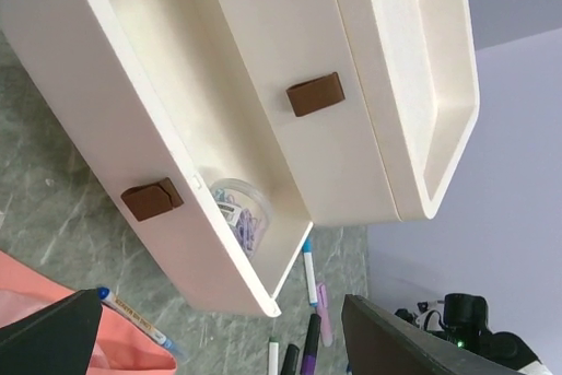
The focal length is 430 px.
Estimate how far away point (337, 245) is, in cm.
83.3
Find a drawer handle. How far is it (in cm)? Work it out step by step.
Position in the image: (312, 95)
Edges: (291, 102), (341, 86)
Apparent size = √((341 − 291)² + (102 − 86)²) = 52 px
Actual size ≈ 3.5 cm
Distance from the camera = focal length × actual size / apparent size = 430 × 3.5 / 52 = 28.9 cm
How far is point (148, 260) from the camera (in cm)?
43.0
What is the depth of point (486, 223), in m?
0.871
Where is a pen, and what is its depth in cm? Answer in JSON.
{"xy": [115, 307], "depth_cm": 38.2}
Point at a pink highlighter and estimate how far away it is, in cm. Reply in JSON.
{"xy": [322, 308], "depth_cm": 73.3}
